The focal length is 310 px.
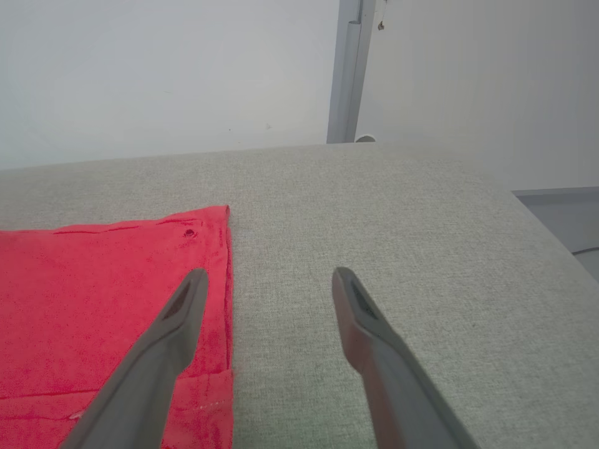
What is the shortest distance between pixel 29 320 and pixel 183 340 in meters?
0.177

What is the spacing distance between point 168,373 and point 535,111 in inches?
33.62

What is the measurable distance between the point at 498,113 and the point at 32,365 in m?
0.823

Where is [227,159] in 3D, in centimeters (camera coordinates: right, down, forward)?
(-8.0, -7.2, 33.7)

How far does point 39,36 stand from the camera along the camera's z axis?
378mm

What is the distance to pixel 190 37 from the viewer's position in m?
0.430

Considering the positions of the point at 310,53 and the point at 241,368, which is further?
the point at 310,53

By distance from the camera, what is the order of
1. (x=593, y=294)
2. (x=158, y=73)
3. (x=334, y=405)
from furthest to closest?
(x=158, y=73), (x=593, y=294), (x=334, y=405)

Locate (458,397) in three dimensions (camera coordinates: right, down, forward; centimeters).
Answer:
(8.4, 9.2, 17.1)

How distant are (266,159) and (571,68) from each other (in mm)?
679

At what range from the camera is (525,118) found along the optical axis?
2.265 feet

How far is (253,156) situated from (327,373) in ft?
0.801

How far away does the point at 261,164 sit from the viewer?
33.2cm

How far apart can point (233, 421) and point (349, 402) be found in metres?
0.061

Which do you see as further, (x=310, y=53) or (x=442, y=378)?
(x=310, y=53)

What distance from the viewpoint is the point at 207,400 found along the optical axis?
151mm

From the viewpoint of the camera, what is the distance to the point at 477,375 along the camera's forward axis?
18.1 cm

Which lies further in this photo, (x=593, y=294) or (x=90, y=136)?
(x=90, y=136)

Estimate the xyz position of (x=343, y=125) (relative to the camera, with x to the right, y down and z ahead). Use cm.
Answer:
(8.1, -18.5, 58.3)

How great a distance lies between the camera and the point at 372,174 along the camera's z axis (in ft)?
1.071

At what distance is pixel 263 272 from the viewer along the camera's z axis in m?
0.221

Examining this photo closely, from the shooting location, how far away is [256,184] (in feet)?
0.992

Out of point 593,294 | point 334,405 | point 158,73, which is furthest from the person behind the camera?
point 158,73
